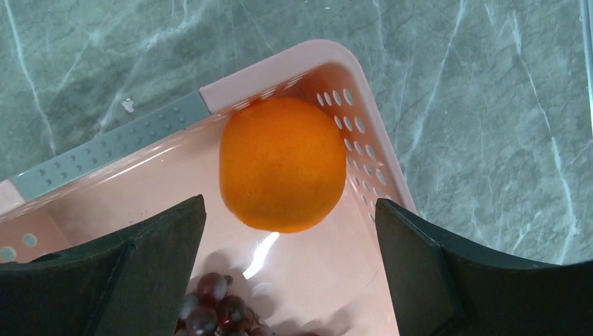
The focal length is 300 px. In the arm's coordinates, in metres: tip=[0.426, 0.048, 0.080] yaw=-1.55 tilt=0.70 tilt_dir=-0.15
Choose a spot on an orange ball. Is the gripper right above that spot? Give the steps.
Orange ball: at (282, 150)
Spot straight below the gripper: (290, 204)
Gap right in the picture ≈ -0.004 m
Gap up in the picture ≈ 0.027 m
Picture right, in the arm's axes = (cos(yaw), sin(yaw)) = (cos(-1.55), sin(-1.55)) = (0.021, -1.000)
Picture up, in the arm's axes = (-sin(yaw), cos(yaw)) = (1.000, 0.021)
Move = gap right · picture right + gap up · picture up = -0.004 · (0.021, -1.000) + 0.027 · (1.000, 0.021) = (0.027, 0.005) m
Goal = tip + move = (0.426, 0.048) + (0.027, 0.005) = (0.453, 0.053) m
Length of the move = √(0.027² + 0.005²) = 0.027 m
Lined up (within 0.02 m)? 0.027 ≥ 0.02, so no
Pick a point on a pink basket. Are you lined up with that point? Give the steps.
Pink basket: at (314, 269)
Spot straight below the gripper: (290, 204)
Gap right in the picture ≈ 0.025 m
Gap up in the picture ≈ -0.077 m
Picture right, in the arm's axes = (cos(yaw), sin(yaw)) = (cos(-1.55), sin(-1.55)) = (0.021, -1.000)
Picture up, in the arm's axes = (-sin(yaw), cos(yaw)) = (1.000, 0.021)
Move = gap right · picture right + gap up · picture up = 0.025 · (0.021, -1.000) + (-0.077) · (1.000, 0.021) = (-0.076, -0.027) m
Goal = tip + move = (0.426, 0.048) + (-0.076, -0.027) = (0.350, 0.021) m
Length of the move = √((-0.076)² + (-0.027)²) = 0.081 m
Lined up (within 0.02 m)? 0.081 ≥ 0.02, so no
